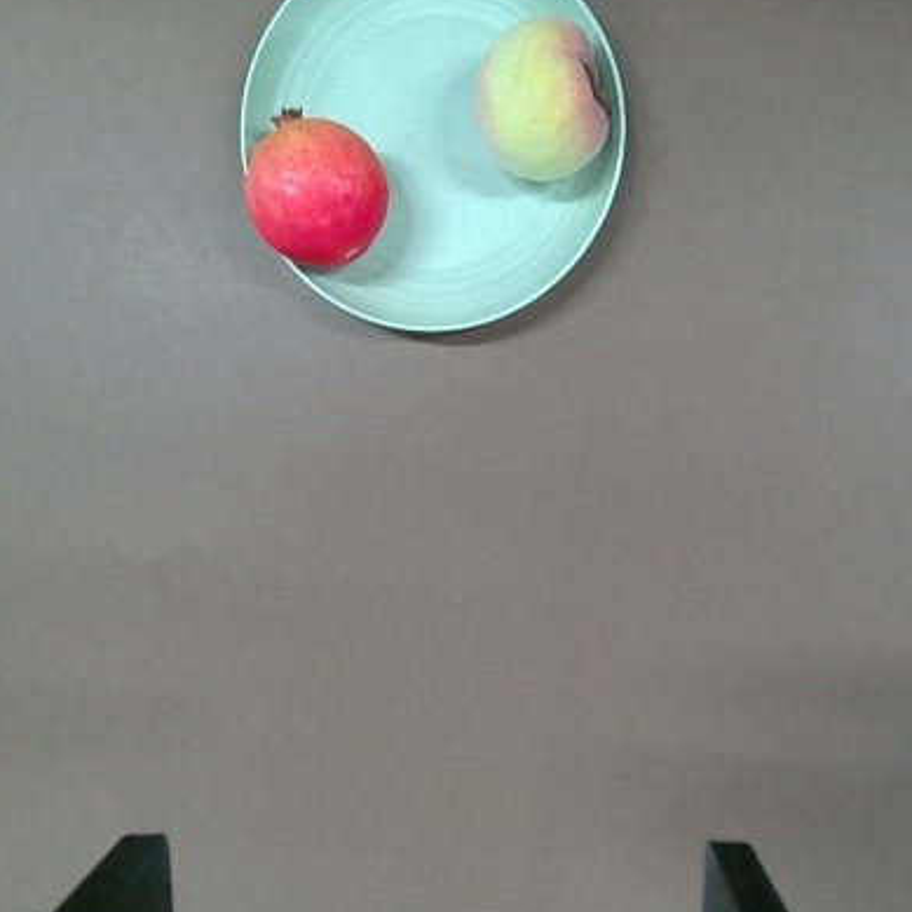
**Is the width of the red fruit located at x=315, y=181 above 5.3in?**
No.

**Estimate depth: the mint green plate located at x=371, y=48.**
Somewhere near 21.4in.

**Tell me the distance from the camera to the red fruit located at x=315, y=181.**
I'd estimate 19.1in.

